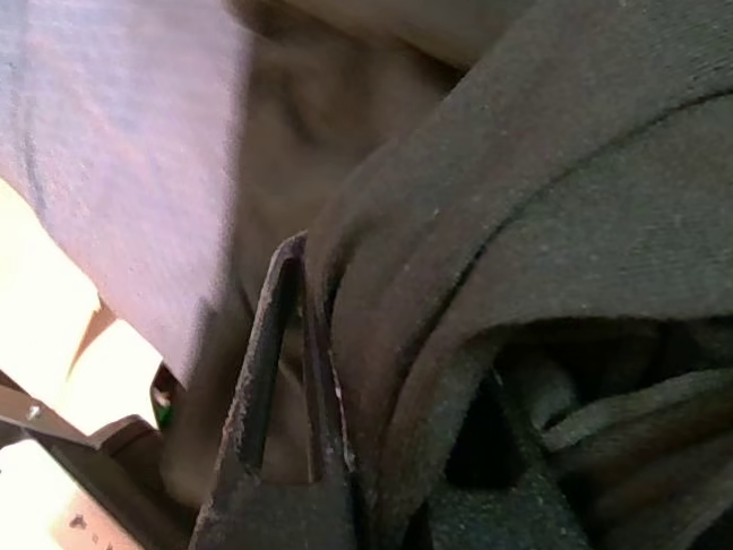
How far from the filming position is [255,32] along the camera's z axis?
0.629ft

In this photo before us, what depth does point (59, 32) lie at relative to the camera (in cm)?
24.9

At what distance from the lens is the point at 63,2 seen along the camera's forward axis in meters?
0.244

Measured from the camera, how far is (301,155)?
18.9cm

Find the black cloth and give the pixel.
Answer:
[697, 123]

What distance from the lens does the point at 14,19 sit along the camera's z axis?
0.857 ft

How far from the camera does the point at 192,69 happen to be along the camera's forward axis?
225mm

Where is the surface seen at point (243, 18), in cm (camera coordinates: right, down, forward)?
(-3.3, -6.9, 19.2)

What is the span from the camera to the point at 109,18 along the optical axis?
236 mm

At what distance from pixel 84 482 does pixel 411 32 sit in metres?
0.418

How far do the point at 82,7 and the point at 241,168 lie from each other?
0.099m

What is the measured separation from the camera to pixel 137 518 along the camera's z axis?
1.561 feet

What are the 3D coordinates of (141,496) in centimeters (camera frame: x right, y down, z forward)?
(-15.8, 15.4, 50.1)
